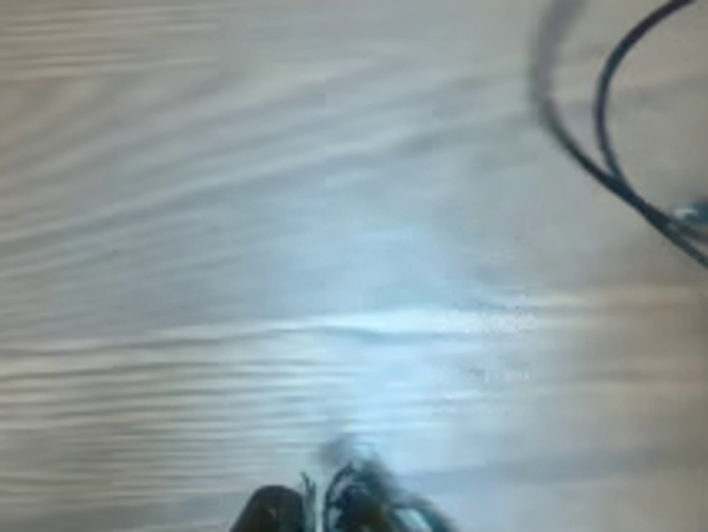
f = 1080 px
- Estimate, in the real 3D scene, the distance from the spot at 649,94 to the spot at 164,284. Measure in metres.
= 0.252
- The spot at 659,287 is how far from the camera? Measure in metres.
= 0.516
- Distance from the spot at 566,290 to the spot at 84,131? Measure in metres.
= 0.236
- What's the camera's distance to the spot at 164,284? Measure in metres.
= 0.488
